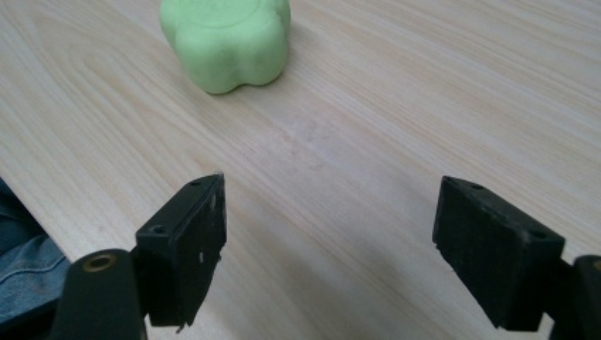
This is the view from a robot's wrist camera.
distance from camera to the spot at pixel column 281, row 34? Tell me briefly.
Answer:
It's 14.5 centimetres away.
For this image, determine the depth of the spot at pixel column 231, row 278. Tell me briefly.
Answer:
12.6 centimetres from the camera.
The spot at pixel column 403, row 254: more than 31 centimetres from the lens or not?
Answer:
no
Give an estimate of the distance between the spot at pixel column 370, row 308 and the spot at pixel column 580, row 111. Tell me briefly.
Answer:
About 14.8 centimetres apart.
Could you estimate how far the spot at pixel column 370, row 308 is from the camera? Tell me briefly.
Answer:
12.1 centimetres, roughly.
